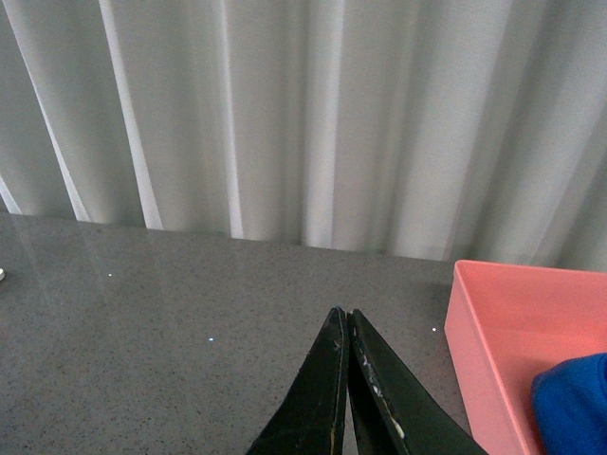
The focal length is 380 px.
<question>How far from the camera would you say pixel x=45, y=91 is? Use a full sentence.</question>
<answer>The camera is separated from pixel x=45, y=91 by 58.4 centimetres.</answer>
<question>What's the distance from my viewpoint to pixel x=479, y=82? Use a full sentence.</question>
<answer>Relative to the camera, pixel x=479, y=82 sits at a depth of 49.7 centimetres.</answer>
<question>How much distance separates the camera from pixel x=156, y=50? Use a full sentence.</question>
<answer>The range from the camera to pixel x=156, y=50 is 54.6 centimetres.</answer>
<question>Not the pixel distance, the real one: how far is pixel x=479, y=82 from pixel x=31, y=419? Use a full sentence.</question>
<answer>As the crow flies, pixel x=479, y=82 to pixel x=31, y=419 is 65.7 centimetres.</answer>
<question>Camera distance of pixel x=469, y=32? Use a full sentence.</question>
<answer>Seen from the camera, pixel x=469, y=32 lies at a depth of 47.1 centimetres.</answer>
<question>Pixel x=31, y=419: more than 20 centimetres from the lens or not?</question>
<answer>Yep.</answer>
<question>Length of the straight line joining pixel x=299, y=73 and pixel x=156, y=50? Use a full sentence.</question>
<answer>The estimated distance from pixel x=156, y=50 to pixel x=299, y=73 is 21.0 centimetres.</answer>
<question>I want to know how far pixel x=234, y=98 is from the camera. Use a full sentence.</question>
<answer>The camera depth at pixel x=234, y=98 is 54.0 centimetres.</answer>
